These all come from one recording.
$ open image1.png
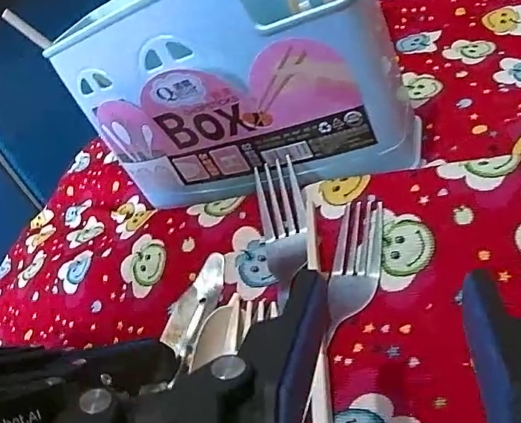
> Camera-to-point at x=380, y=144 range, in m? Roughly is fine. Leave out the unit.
0.23
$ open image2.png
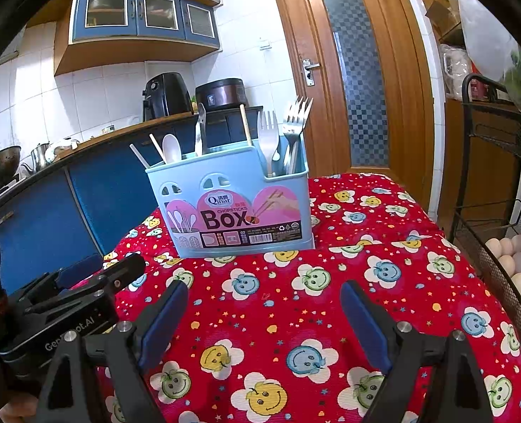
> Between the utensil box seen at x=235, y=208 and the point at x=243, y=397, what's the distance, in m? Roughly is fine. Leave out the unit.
0.18
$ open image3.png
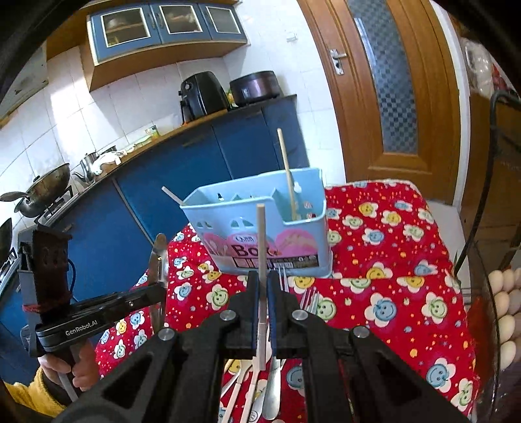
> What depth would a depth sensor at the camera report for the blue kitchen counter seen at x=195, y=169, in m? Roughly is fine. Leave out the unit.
0.75
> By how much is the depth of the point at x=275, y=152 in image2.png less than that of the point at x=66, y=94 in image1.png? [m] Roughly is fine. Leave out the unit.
0.43
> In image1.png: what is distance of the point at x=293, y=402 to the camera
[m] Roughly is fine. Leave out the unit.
0.08
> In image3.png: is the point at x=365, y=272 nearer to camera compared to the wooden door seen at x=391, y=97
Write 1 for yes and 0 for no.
1
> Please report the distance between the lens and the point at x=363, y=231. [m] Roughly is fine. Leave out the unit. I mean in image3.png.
0.31
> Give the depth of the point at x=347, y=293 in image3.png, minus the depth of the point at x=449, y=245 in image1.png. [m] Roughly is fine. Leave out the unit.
0.04
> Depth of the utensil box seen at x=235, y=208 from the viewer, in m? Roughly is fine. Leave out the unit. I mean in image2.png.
0.23
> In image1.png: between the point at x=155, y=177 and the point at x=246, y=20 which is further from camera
point at x=155, y=177
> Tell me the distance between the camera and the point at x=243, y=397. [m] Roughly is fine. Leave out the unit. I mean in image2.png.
0.11
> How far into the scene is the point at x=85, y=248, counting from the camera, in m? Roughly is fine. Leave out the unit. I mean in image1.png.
0.33
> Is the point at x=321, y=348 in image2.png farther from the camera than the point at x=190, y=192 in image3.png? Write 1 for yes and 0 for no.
0
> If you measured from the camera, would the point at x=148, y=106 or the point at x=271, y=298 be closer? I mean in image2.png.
point at x=271, y=298
